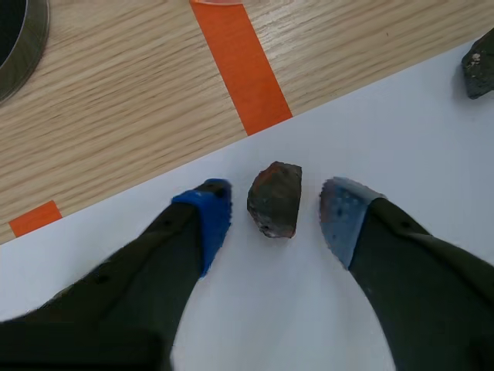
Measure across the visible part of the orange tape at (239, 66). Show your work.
Physical size ≈ 2.0 cm
Edge pixels: (218, 68), (262, 49)
Size in the image = √((262 − 218)² + (68 − 49)²) = 48 px
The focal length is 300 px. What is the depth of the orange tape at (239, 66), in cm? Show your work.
Distance = focal length × physical size / size in the image = 300 × 2.0 / 48 = 12.5 cm
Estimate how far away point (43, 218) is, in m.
0.12
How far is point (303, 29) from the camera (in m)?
0.12
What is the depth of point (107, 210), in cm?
12.1
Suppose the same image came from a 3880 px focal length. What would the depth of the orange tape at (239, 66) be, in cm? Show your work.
Distance = focal length × physical size / size in the image = 3880 × 2.0 / 48 = 161.7 cm
